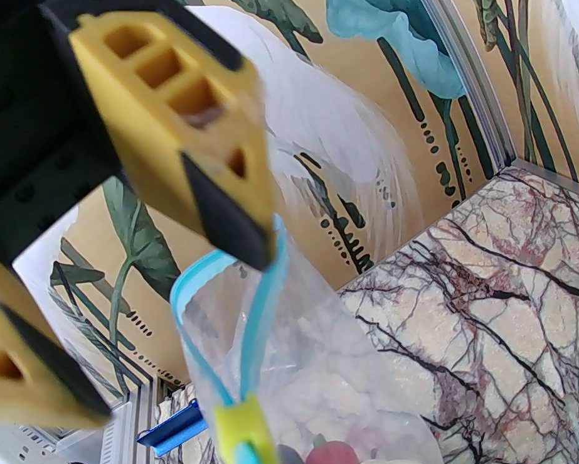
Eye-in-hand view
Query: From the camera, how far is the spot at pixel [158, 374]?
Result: roughly 27.2 inches
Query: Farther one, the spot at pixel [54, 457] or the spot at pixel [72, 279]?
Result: the spot at pixel [72, 279]
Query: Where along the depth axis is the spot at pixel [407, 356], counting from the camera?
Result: roughly 17.7 inches
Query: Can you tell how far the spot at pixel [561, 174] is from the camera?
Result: roughly 21.1 inches
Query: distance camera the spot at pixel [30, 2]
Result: roughly 3.1 inches
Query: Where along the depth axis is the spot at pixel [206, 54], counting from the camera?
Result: roughly 3.2 inches
